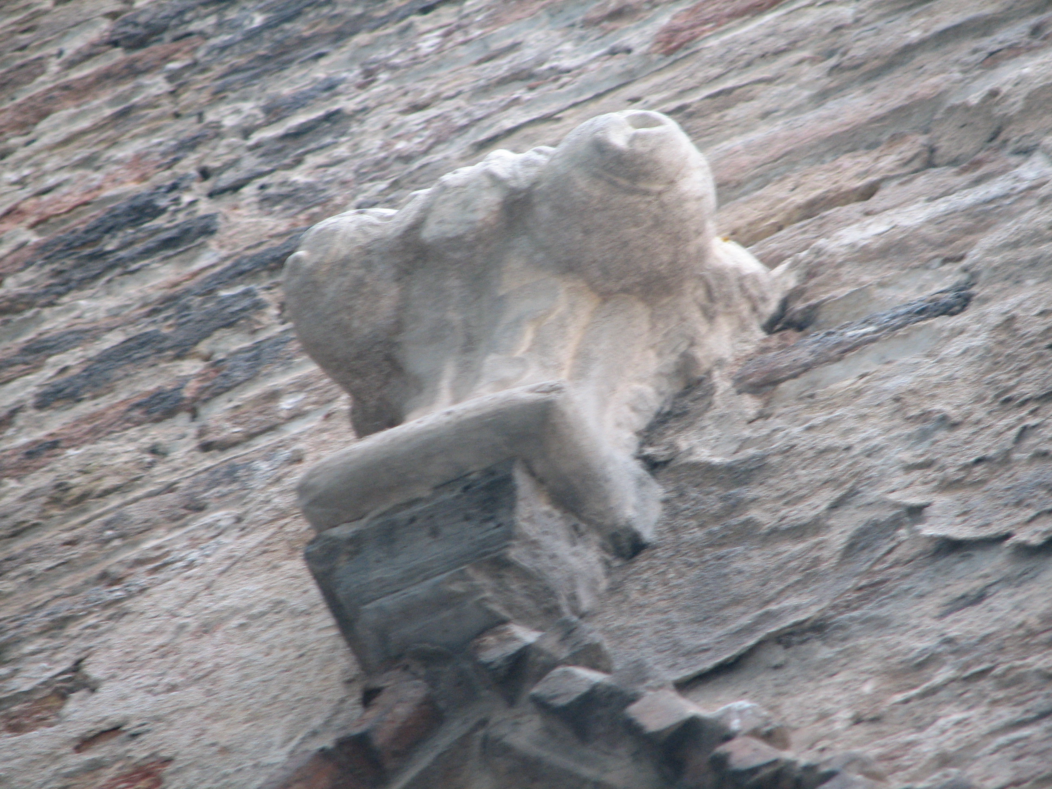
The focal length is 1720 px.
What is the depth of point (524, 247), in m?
1.695
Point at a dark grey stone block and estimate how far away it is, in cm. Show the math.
Position in the image: (457, 566)
Edge pixels: (322, 591), (596, 541)
Apparent size = sqrt((596 - 322)**2 + (591 - 541)**2) = 279 px
Physical size ~ 24.3 cm
Distance from the camera = focal length * physical size / apparent size = 1720 * 24.3 / 279 = 149.8 cm
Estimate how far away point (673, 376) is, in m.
1.716
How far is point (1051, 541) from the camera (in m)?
1.311
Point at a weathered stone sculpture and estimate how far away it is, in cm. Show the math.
Position in the image: (508, 377)
Edge pixels: (356, 650), (664, 116)
Apparent size = sqrt((664 - 356)**2 + (650 - 116)**2) = 616 px
Physical size ~ 58.9 cm
Distance from the camera = focal length * physical size / apparent size = 1720 * 58.9 / 616 = 164.5 cm
